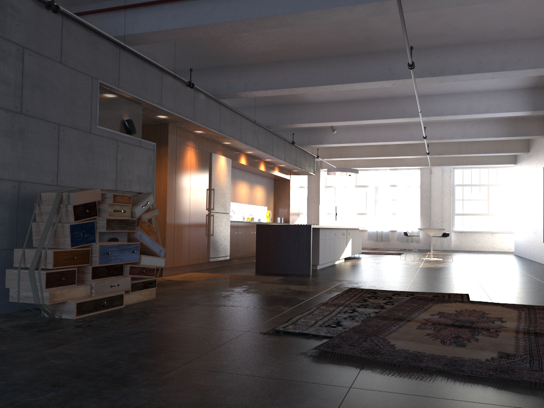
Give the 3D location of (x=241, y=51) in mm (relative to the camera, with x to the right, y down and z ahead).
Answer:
(-876, -2845, 8211)

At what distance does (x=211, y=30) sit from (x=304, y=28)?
171 cm

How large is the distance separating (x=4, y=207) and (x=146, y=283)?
5.69 ft

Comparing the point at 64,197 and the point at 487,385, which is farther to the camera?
the point at 64,197

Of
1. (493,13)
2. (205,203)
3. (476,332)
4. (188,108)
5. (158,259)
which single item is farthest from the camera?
(205,203)

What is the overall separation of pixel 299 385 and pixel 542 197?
501 inches

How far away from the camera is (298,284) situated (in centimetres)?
748

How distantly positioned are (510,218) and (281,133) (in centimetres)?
1193

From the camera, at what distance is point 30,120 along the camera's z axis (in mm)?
4951

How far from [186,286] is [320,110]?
617 centimetres

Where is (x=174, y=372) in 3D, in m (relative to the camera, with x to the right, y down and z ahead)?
(-0.72, 0.97, 2.88)

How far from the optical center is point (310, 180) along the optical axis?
803 inches

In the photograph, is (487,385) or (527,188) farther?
(527,188)

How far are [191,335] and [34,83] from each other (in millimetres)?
3255

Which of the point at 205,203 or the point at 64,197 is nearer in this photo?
the point at 64,197

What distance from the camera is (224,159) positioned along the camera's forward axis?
407 inches

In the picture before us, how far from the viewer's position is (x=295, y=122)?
11665 mm

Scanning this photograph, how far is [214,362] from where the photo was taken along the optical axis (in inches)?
122

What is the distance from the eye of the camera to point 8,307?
471cm

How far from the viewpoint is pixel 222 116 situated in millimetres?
9258

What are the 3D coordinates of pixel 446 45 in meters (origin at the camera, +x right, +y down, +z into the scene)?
(2.56, -2.80, 7.81)

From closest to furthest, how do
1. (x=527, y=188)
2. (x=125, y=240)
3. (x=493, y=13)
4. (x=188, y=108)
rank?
(x=125, y=240), (x=493, y=13), (x=188, y=108), (x=527, y=188)

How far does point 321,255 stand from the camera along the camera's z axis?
10.3 metres
